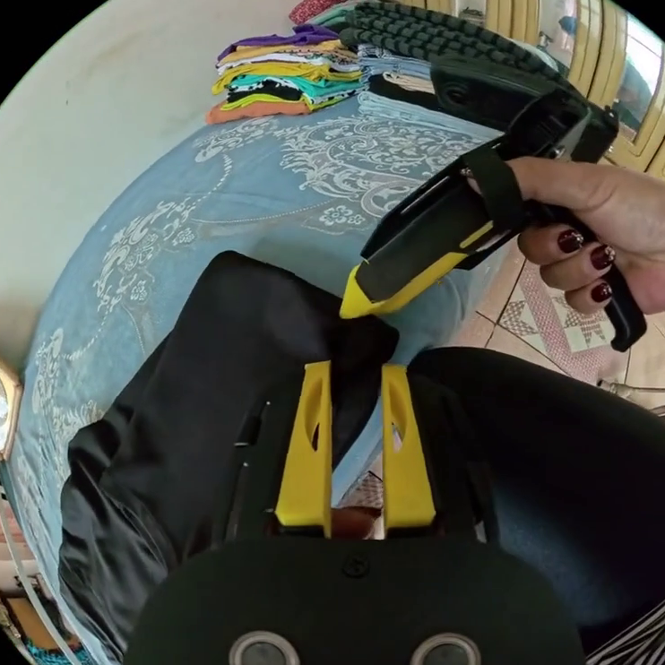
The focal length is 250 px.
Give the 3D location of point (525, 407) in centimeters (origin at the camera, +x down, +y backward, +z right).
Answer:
(4.6, -13.4, 13.1)

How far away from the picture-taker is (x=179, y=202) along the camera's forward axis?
0.456 metres

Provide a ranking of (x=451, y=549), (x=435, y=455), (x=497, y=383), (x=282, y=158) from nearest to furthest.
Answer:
(x=451, y=549) < (x=435, y=455) < (x=497, y=383) < (x=282, y=158)

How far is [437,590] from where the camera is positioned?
3.1 centimetres

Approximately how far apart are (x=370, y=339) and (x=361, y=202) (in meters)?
0.222

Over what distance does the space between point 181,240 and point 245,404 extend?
1.104ft

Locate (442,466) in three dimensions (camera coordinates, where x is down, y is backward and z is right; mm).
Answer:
(41, -66, 34)

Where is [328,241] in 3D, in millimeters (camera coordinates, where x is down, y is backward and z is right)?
(-111, -303, -6)

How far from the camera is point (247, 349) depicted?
0.225 metres

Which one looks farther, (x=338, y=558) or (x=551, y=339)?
(x=551, y=339)

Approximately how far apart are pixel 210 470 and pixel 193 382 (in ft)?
0.287

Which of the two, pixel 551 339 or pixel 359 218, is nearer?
pixel 359 218

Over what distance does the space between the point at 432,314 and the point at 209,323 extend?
0.225m

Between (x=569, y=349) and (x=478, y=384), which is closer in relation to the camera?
(x=478, y=384)

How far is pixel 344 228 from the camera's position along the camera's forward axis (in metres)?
0.307

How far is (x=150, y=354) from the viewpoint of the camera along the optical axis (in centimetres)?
30.0

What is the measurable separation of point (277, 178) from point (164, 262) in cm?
23.1

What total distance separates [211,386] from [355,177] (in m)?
0.346

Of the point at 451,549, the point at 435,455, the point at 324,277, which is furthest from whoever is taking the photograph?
the point at 324,277

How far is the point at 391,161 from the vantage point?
358mm

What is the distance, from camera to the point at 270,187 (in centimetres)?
38.6

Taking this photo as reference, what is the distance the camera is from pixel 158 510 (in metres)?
0.188

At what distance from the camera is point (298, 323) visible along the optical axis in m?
0.216
